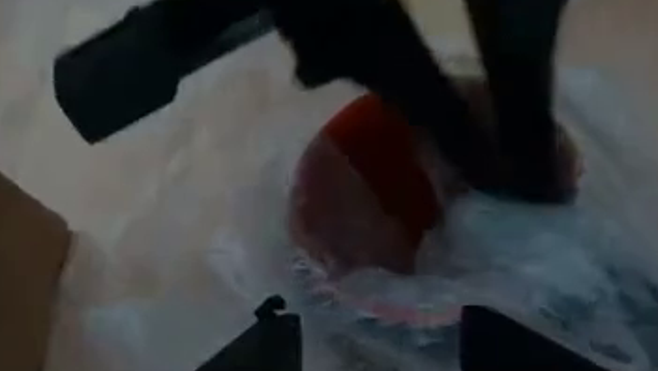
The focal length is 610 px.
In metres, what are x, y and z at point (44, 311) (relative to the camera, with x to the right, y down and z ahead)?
(-0.151, 0.067, 0.315)

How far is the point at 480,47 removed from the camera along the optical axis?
156mm

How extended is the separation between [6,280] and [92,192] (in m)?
0.088

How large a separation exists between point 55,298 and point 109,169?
0.085 m

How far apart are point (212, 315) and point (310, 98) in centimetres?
13.6

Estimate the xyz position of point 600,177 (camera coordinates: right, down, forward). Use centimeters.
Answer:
(12.5, -0.3, 28.0)

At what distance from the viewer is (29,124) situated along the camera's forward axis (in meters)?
0.413

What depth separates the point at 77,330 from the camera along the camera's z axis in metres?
0.314

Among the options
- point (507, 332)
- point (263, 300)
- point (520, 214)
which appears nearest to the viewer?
point (507, 332)

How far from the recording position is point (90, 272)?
1.087ft

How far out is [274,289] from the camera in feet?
0.969

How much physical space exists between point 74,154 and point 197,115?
3.39 inches

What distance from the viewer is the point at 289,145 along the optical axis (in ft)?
1.119

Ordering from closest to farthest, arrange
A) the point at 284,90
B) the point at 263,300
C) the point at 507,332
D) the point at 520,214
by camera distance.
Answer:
the point at 507,332, the point at 520,214, the point at 263,300, the point at 284,90

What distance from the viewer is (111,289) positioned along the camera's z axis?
1.057 ft

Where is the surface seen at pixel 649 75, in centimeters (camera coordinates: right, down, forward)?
(15.7, -5.3, 30.1)

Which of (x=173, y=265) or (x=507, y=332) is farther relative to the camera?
(x=173, y=265)

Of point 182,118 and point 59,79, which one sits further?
point 182,118

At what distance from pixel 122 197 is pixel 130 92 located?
0.726ft

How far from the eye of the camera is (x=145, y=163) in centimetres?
36.3

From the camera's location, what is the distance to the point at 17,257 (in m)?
0.299

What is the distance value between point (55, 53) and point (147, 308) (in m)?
0.235

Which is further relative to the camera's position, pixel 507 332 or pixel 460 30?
pixel 460 30
